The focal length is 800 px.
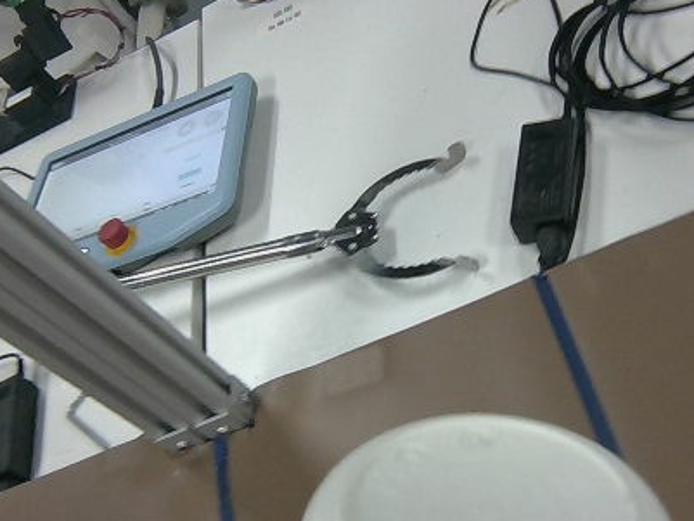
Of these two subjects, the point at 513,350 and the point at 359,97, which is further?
the point at 359,97

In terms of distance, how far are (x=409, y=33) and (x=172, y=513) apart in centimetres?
56.0

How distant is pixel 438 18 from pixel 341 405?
0.500 metres

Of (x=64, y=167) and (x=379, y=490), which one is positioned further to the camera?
(x=64, y=167)

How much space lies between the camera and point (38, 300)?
0.433 m

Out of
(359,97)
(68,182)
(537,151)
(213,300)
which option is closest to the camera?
(537,151)

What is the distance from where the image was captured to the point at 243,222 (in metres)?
0.816

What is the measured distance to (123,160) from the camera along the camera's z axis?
920 millimetres

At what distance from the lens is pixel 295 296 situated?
0.721 metres

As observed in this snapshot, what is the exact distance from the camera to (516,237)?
644 mm

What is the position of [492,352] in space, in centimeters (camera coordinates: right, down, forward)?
(9.2, 5.8, 50.3)

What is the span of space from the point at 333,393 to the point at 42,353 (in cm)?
18.1

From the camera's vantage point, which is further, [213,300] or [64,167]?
[64,167]

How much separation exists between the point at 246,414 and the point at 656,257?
0.288 m

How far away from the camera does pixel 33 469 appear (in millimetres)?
739

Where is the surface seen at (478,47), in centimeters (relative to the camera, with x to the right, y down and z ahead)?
(13.2, -21.4, 80.8)

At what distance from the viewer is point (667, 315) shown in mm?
463

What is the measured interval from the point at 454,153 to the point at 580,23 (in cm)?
17.5

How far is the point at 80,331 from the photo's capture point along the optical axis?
457 millimetres

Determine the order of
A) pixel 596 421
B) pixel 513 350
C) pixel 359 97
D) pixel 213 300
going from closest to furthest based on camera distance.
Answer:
pixel 596 421 < pixel 513 350 < pixel 213 300 < pixel 359 97

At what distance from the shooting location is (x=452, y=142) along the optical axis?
2.442 ft

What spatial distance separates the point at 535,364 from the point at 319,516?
0.373m

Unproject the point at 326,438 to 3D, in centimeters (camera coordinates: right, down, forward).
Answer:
(-1.3, 11.6, 52.2)
